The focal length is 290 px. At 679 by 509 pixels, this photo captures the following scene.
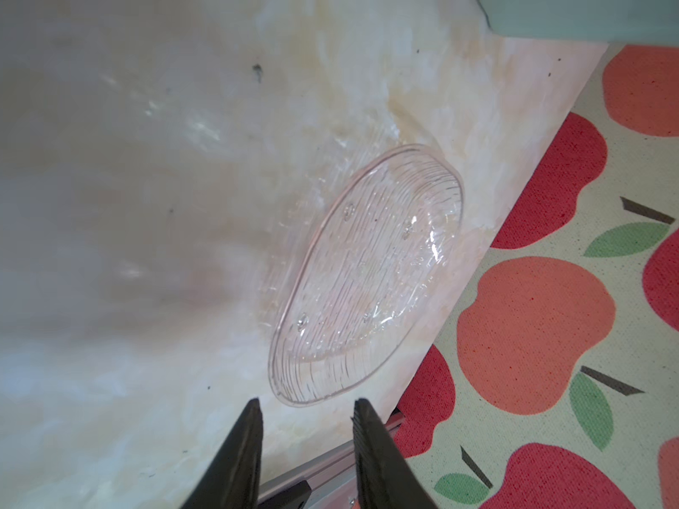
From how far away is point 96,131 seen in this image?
6.6 cm

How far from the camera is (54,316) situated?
0.248ft

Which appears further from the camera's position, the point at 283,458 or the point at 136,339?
the point at 283,458

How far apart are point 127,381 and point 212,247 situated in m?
0.06

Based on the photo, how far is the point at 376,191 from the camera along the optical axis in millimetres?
158

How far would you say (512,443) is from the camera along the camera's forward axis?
1.225 feet

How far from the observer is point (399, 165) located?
16.3cm

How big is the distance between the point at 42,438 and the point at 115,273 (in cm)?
6.2

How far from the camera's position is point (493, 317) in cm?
40.5

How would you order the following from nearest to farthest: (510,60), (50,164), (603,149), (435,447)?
(50,164) < (510,60) < (603,149) < (435,447)

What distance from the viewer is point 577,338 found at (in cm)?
35.7

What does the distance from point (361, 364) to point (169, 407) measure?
0.16 meters

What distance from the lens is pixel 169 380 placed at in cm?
11.5

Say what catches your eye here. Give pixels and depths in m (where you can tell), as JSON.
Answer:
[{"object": "ribbed clear plate", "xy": [366, 278]}, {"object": "counter", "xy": [84, 221], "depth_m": 0.072}]

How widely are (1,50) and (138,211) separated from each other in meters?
0.04

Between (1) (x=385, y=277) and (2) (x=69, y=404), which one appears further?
(1) (x=385, y=277)

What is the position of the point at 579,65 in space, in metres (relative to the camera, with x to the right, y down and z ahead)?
(0.226, -0.169, 0.295)

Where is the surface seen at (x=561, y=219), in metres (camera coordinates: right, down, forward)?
(0.270, -0.040, 0.383)
